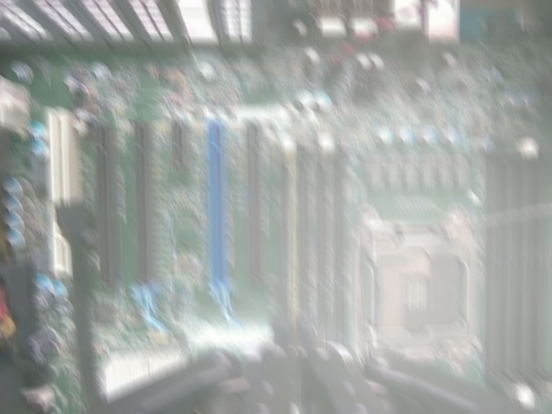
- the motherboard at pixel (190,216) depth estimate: 19.4 cm
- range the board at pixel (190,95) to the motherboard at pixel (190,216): 6.9 cm
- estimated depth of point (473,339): 20.5 cm
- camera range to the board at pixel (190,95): 19.2 cm
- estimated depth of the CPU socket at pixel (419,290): 20.2 cm
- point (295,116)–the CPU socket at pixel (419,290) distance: 12.7 cm
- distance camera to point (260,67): 19.4 cm
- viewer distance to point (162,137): 19.2 cm
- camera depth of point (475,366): 20.8 cm
